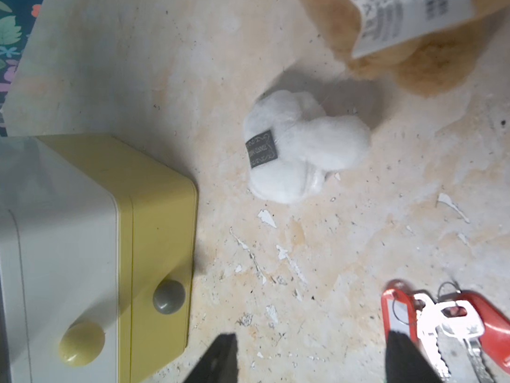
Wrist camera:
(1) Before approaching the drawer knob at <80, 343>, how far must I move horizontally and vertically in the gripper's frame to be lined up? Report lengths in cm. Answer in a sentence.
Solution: To center the drawer knob at <80, 343> on the tool axis, the gripper moves 16.7 cm left and 12.4 cm down.
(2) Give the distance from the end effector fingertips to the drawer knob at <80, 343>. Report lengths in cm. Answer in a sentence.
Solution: From the fingertips, the distance to the drawer knob at <80, 343> comes to 22.8 cm.
